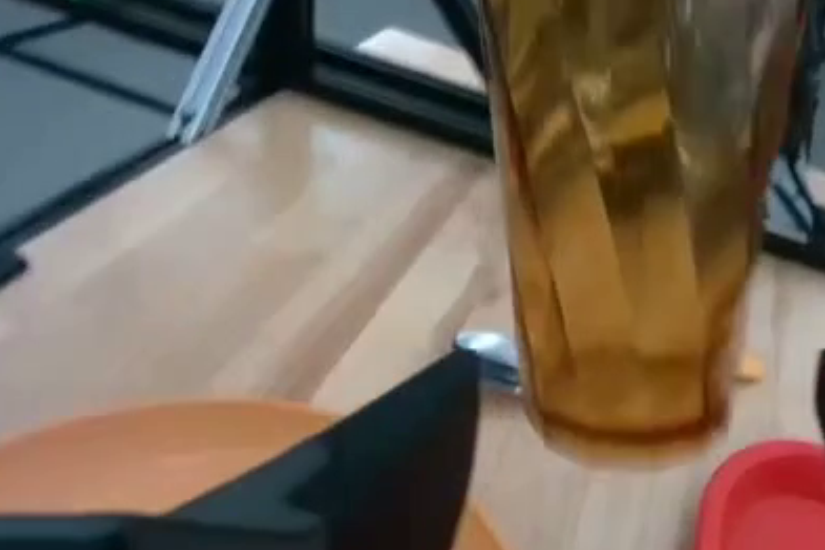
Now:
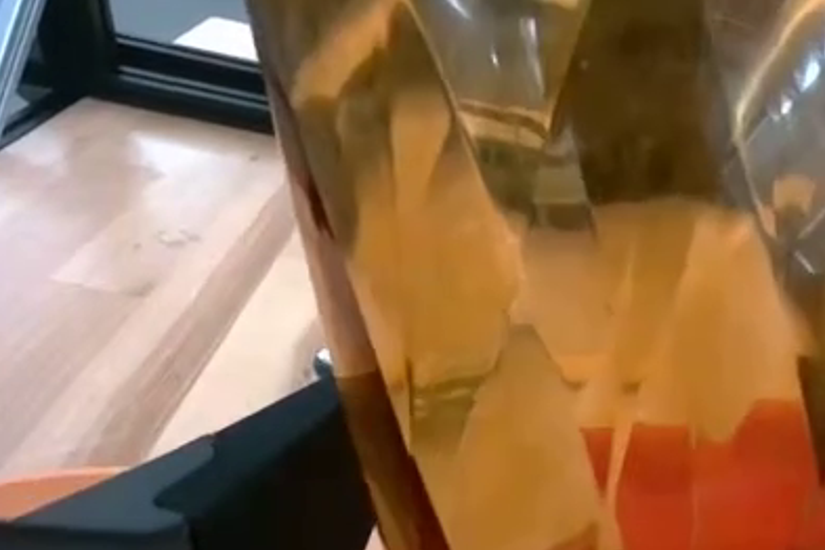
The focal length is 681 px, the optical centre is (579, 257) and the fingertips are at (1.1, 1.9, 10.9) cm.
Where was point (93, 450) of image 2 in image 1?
[269, 389]
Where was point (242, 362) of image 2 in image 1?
[391, 332]
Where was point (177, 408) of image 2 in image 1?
[336, 363]
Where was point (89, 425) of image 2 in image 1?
[267, 368]
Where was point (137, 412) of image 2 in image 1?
[305, 363]
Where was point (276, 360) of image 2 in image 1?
[418, 336]
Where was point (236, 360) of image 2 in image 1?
[386, 329]
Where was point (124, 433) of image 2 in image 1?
[294, 379]
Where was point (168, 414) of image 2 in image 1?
[329, 368]
